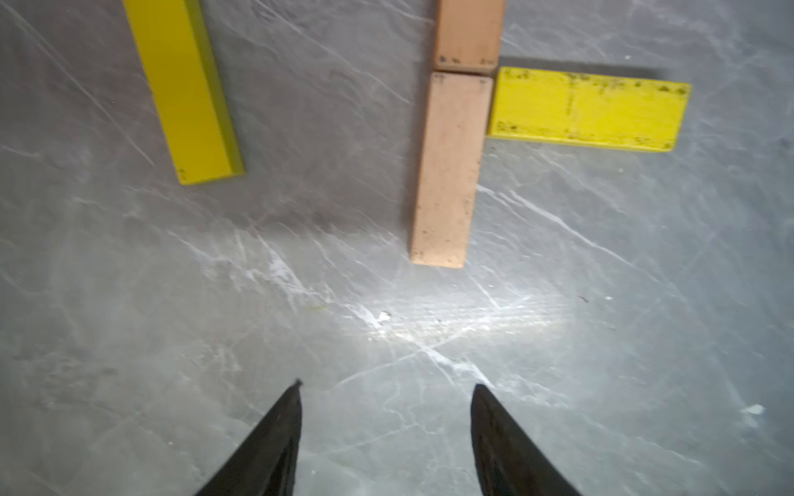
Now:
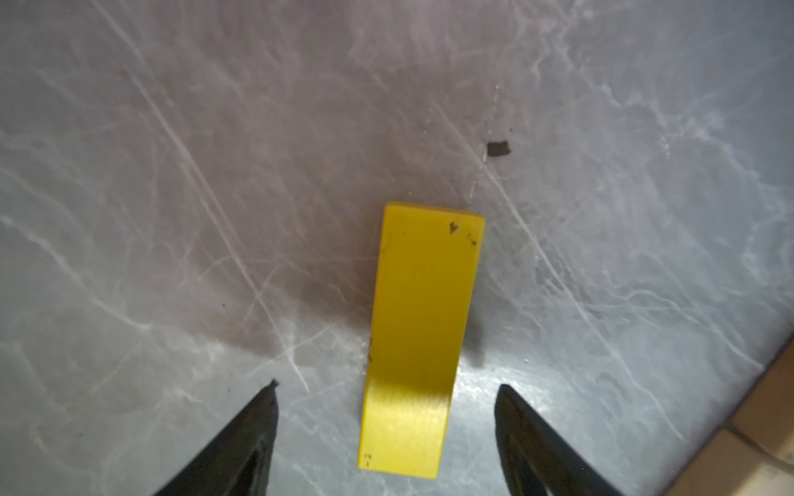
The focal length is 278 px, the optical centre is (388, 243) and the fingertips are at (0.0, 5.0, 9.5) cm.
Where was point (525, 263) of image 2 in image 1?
[243, 4]
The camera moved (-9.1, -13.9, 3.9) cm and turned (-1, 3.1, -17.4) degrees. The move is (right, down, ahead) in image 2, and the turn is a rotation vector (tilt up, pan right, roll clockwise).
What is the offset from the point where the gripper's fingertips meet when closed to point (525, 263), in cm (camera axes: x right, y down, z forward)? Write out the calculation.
In image 1: (243, 4)
Lens distortion: small
Corrected for the turn = (243, 4) rotated by (1, -3.1, 17.4) degrees = (304, -46)
Shift in y = -46 - 263 = -309 px
Pixels from centre = -46 - 243 = -289 px
Depth = (focal length × move down - pixels from centre × move ahead) / shift = (278 × (-13.9) - (-289) × 3.9) / (-309) = (-3864.2 - (-1127.1)) / (-309) = -2737.1 / (-309) = 8.9 cm
Right of the camera = (x - centre x) × depth / focal length = (525 - 388) × 8.9 / 278 = 4.4 cm
Down from the camera = (y - centre y) × depth / focal length = (263 - 243) × 8.9 / 278 = 0.6 cm
From the fingertips = (right, down, depth) - fingertips = (4.4, 0.6, 8.9) - (0.0, 5.0, 9.5) = (4.4, -4.4, -0.6) cm
Between the fingers? no
